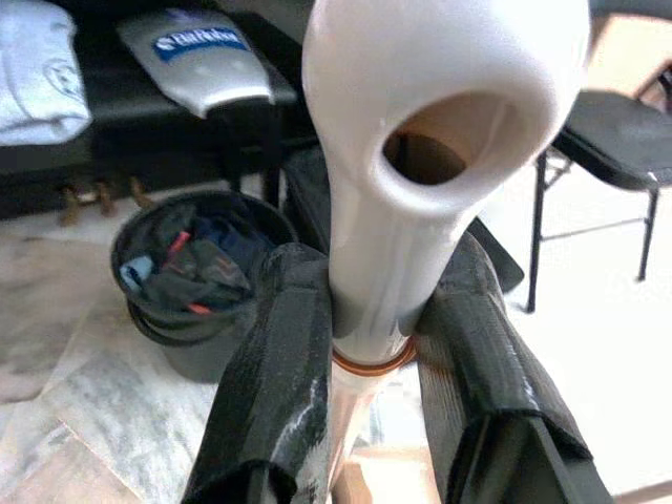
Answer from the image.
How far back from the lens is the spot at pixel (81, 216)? 102.5 cm
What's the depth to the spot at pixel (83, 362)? 79.2 cm
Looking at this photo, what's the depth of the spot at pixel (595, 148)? 84.3 cm
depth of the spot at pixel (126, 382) 77.9 cm
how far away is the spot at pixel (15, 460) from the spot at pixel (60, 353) 19.0 cm
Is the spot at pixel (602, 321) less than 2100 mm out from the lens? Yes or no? Yes
